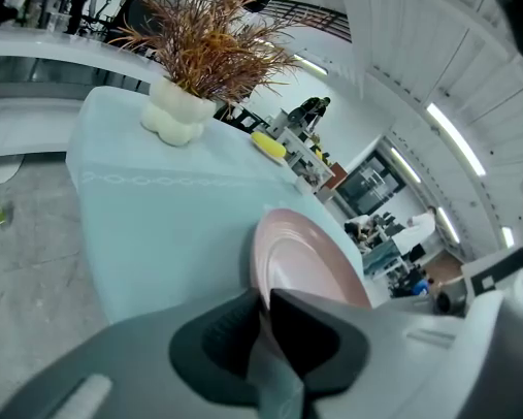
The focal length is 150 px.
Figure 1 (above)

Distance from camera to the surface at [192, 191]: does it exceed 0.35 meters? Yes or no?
no
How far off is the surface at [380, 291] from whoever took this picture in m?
2.71
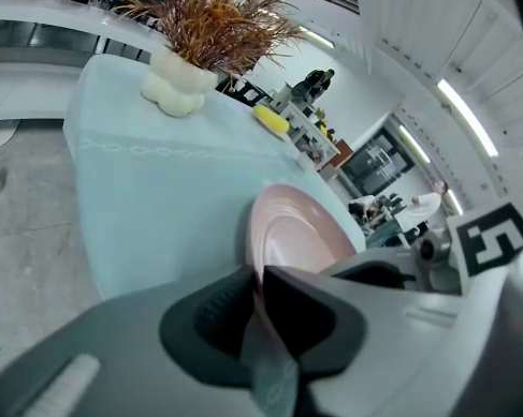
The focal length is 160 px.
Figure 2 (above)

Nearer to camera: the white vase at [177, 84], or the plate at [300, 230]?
white vase
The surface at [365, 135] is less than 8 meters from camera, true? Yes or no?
yes
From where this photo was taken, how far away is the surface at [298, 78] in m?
3.43
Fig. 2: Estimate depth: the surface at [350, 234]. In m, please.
0.44
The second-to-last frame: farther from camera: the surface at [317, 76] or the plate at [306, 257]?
surface at [317, 76]
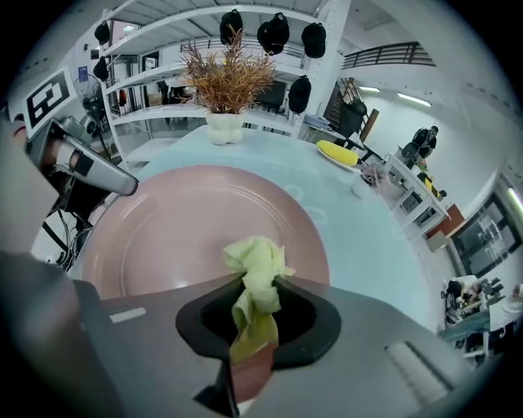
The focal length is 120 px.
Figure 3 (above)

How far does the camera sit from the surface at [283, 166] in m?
0.28
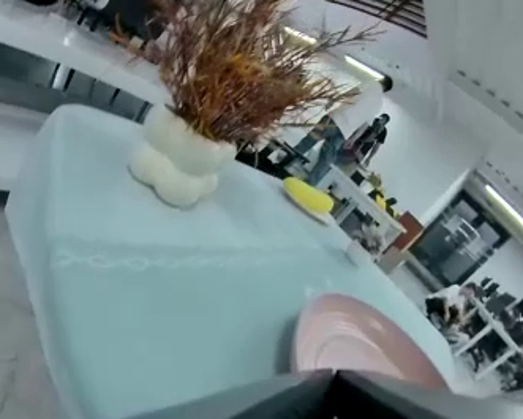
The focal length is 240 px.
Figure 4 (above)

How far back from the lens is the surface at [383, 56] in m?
3.82
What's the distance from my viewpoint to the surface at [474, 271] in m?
3.41
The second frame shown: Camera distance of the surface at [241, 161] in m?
0.26
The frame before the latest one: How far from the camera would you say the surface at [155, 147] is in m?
1.18
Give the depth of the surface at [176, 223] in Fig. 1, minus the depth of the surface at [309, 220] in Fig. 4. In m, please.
-0.40
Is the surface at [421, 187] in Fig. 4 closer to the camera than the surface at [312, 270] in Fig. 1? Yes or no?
no
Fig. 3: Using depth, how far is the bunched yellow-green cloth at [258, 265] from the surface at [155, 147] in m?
1.91
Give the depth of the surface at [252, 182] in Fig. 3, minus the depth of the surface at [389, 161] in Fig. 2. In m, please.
-3.74
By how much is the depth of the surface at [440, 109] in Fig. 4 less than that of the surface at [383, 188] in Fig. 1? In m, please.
0.82
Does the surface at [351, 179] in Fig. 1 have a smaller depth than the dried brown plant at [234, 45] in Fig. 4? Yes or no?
no
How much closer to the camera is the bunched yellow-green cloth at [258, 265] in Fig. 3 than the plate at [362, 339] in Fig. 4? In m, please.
0.14
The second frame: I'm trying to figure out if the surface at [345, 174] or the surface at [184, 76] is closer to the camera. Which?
surface at [184, 76]
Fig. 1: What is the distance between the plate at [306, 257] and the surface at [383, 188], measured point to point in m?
5.39
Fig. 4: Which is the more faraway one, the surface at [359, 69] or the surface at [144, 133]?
surface at [359, 69]
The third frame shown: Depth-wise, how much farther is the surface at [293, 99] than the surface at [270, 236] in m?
0.51
